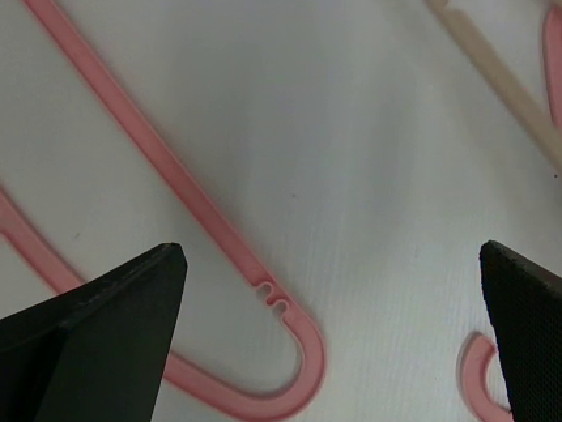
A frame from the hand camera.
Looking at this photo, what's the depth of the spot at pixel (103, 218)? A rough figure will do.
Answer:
33 cm
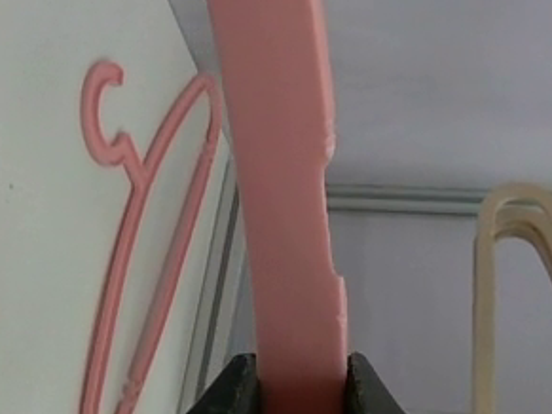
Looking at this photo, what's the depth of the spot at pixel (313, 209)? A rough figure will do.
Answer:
12 cm
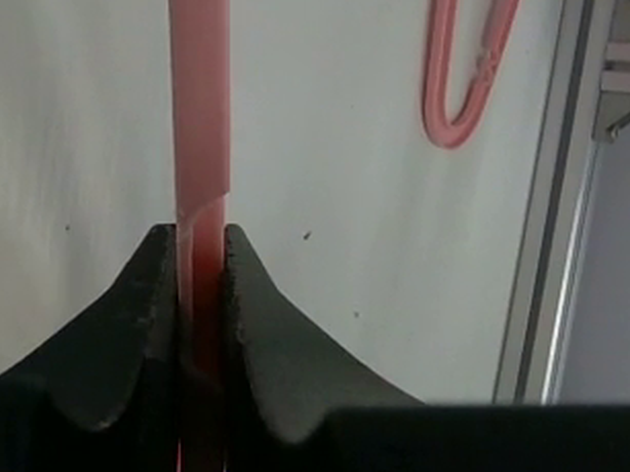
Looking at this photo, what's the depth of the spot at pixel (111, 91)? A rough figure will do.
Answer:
30 cm
